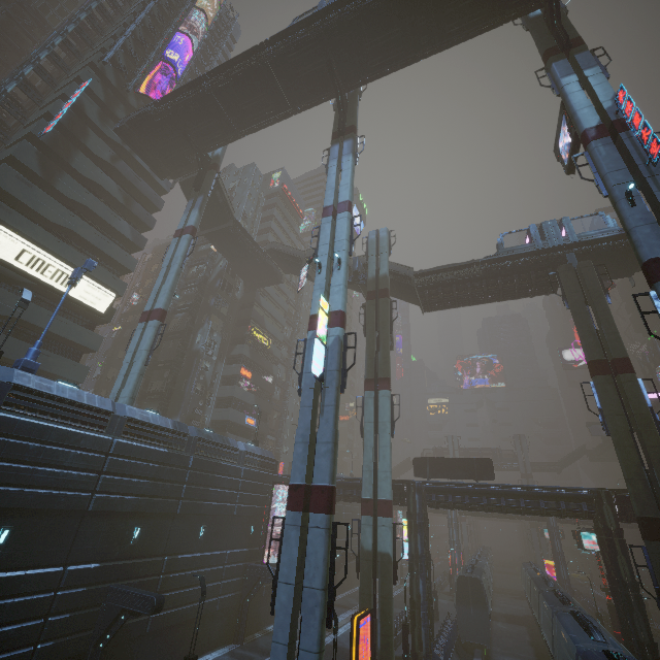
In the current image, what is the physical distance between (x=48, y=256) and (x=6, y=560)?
2177cm

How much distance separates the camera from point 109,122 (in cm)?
3372

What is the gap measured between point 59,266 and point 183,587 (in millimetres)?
25922

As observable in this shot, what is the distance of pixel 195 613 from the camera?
72.2 ft

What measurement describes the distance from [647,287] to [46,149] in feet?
297

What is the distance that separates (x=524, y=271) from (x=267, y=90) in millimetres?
27778

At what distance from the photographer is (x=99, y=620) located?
16.6 metres

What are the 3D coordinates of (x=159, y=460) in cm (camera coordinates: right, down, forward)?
(-1089, 832, 2105)

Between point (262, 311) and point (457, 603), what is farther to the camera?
point (262, 311)

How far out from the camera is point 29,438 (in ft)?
49.9

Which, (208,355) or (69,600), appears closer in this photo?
(69,600)

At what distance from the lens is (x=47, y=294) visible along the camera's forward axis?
89.7 feet

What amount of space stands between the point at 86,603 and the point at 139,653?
5.33 m

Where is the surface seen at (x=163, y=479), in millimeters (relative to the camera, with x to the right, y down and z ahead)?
(-10669, 9546, 21141)

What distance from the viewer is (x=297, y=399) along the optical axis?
63.4 m

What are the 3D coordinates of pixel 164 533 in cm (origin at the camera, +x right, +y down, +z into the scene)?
(-1051, 1293, 2095)

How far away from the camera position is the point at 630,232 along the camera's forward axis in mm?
14414

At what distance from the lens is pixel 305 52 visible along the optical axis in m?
26.4

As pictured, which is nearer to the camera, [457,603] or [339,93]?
[339,93]

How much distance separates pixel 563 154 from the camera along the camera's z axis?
22031 mm

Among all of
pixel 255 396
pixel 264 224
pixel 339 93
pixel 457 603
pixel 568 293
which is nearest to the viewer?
pixel 568 293

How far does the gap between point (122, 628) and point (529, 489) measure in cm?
3024

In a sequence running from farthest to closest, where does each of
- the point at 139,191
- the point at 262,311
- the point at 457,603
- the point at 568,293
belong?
the point at 262,311
the point at 139,191
the point at 457,603
the point at 568,293
